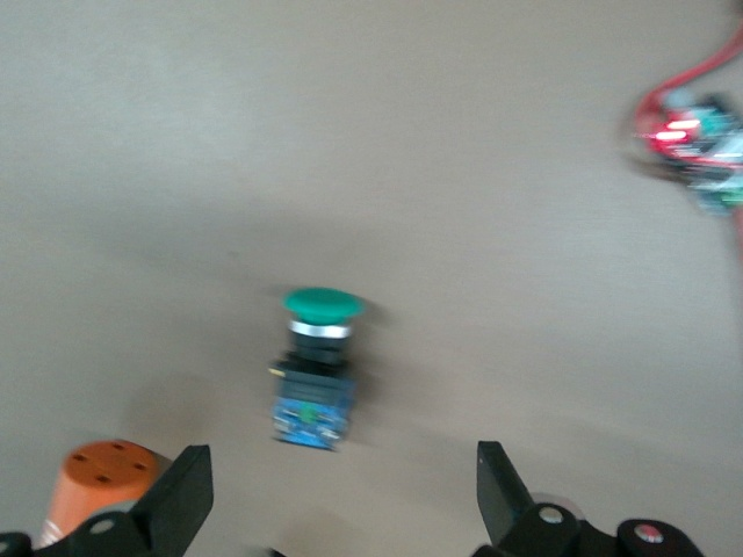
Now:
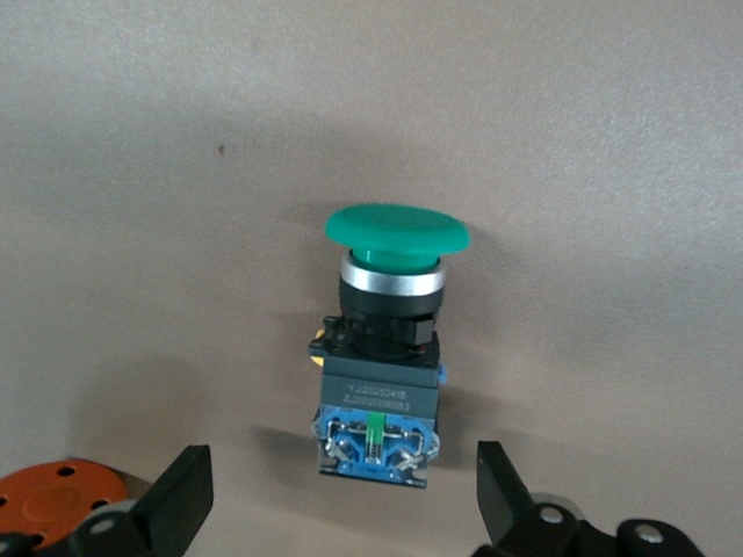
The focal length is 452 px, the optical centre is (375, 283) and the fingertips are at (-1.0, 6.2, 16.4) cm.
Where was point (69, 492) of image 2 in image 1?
[120, 457]
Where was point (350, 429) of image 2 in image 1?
[292, 413]
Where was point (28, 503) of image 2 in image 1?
[98, 460]
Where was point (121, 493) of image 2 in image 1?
[152, 462]
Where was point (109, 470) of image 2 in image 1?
[144, 449]
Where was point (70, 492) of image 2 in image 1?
[121, 457]
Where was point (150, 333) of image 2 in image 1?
[176, 358]
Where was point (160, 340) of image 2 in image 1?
[180, 363]
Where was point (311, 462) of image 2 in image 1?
[269, 432]
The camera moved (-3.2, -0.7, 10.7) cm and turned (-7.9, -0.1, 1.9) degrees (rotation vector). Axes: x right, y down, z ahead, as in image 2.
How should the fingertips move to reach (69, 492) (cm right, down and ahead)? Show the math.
In image 1: (120, 457)
Lens distortion: small
With the camera's turn undone = (120, 457) rotated by (7.9, 0.1, -1.9) degrees = (137, 396)
Shift in y = 396 - 492 = -96 px
Pixels from centre = 396 - 283 = 113 px
Depth = (focal length * move down - pixels from centre * move ahead) / shift = (452 * (-0.7) - 113 * 10.7) / (-96) = (-316.4 - 1209.1) / (-96) = -1525.5 / (-96) = 15.9 cm
Right of the camera: about -10.9 cm
Down from the camera: about 7.5 cm
Offset = (right, down, depth) - fingertips = (-10.9, 7.5, 15.9) - (-1.0, 6.2, 16.4) = (-9.9, 1.3, -0.5) cm
Between the fingers? no
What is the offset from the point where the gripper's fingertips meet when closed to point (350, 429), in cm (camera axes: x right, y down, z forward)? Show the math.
In image 1: (292, 413)
Lens distortion: small
With the camera's turn undone = (292, 413) rotated by (7.9, 0.1, -1.9) degrees = (298, 350)
Shift in y = 350 - 429 = -79 px
Pixels from centre = 350 - 283 = 67 px
Depth = (focal length * move down - pixels from centre * move ahead) / shift = (452 * (-0.7) - 67 * 10.7) / (-79) = (-316.4 - 716.9) / (-79) = -1033.3 / (-79) = 13.1 cm
Right of the camera = (x - centre x) * depth / focal length = (350 - 375) * 13.1 / 452 = -0.7 cm
Down from the camera = (y - centre y) * depth / focal length = (429 - 283) * 13.1 / 452 = 4.2 cm
Offset = (right, down, depth) - fingertips = (-0.7, 4.2, 13.1) - (-1.0, 6.2, 16.4) = (0.3, -2.0, -3.3) cm
Between the fingers? no
